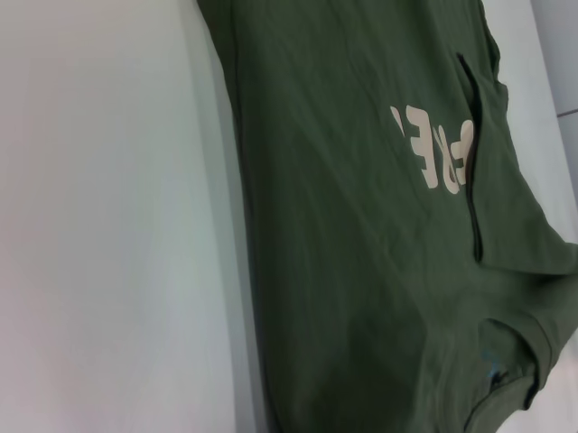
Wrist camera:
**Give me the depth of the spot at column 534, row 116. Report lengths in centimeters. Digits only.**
71.3

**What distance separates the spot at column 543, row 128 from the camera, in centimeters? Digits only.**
75.2

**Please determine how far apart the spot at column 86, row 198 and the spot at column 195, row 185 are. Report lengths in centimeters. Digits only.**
4.4

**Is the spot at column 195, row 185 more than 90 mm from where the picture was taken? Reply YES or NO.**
YES

